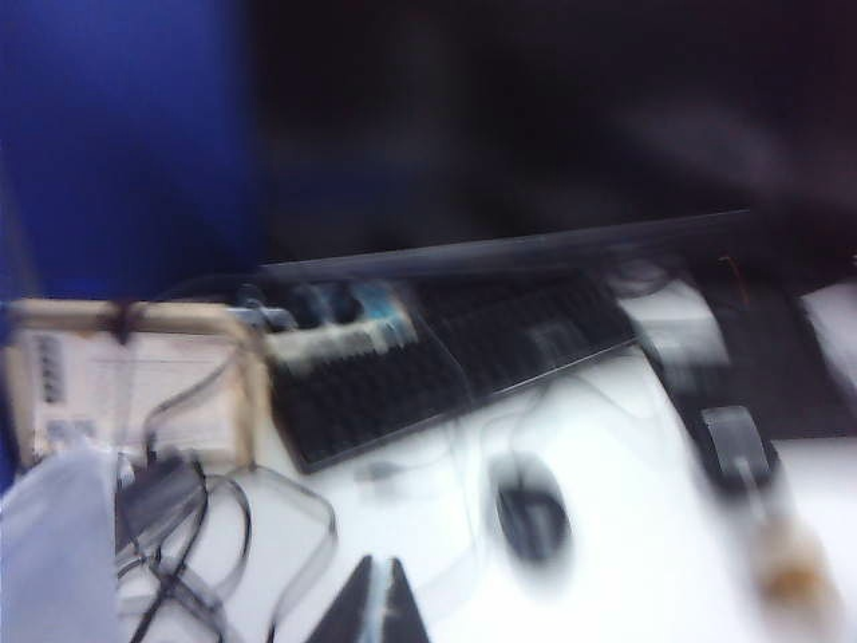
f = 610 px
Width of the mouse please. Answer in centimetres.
6
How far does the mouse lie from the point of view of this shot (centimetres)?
54
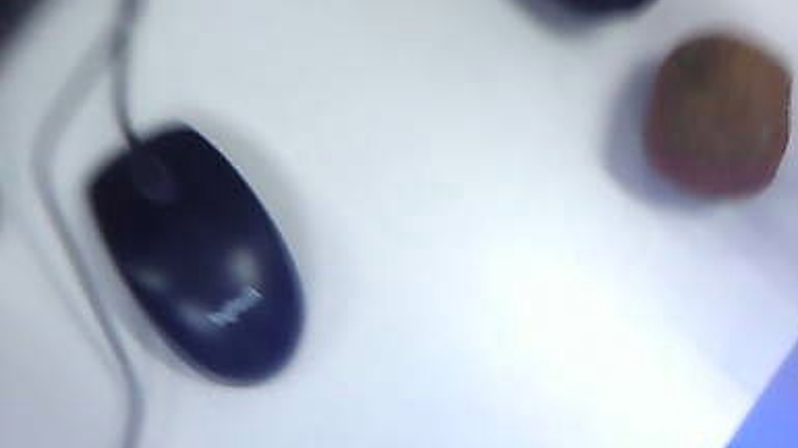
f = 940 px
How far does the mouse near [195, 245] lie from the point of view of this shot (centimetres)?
36
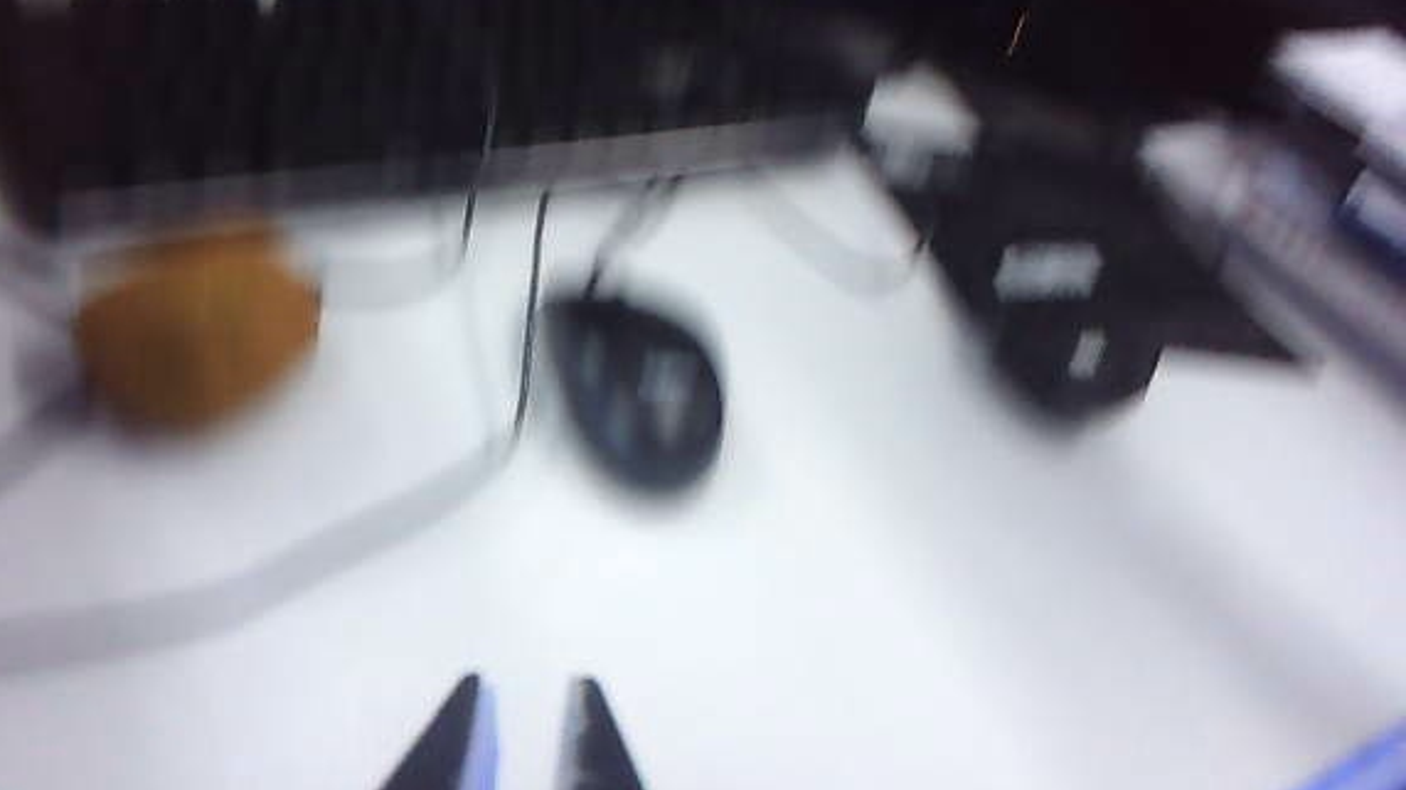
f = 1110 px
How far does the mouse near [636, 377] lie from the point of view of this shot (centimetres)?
38
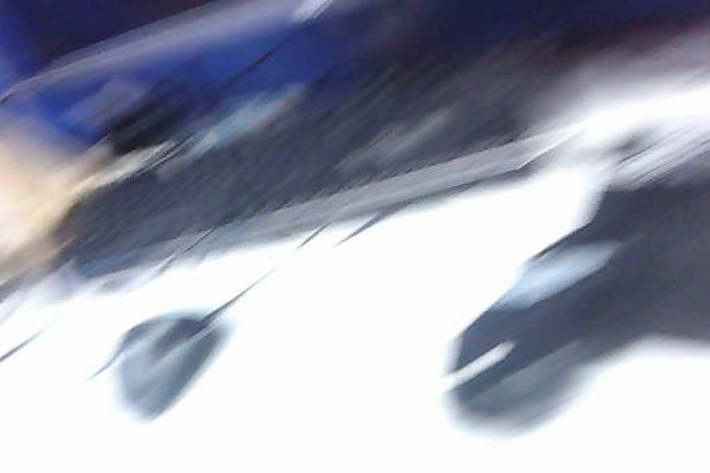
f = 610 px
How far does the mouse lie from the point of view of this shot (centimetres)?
37
